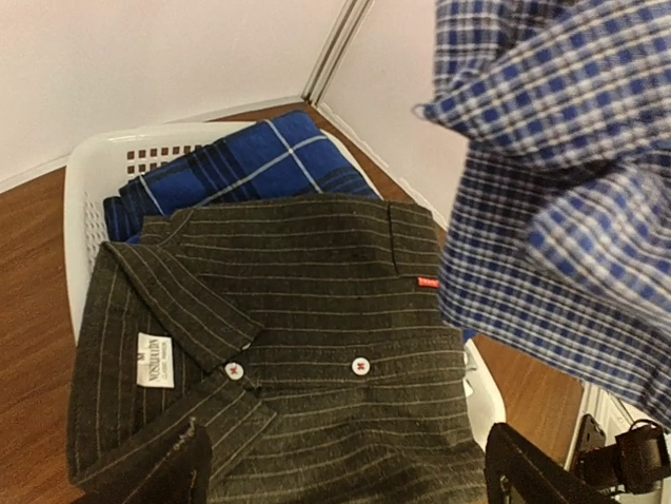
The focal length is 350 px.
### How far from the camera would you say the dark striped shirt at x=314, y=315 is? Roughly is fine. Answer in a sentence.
Its depth is about 23 centimetres.

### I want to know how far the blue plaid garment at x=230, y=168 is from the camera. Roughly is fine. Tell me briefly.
Around 29 centimetres.

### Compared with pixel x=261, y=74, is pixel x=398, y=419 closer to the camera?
Yes

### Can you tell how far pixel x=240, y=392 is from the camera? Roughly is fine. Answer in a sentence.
Its depth is about 19 centimetres.

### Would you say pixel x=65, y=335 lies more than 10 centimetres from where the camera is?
Yes

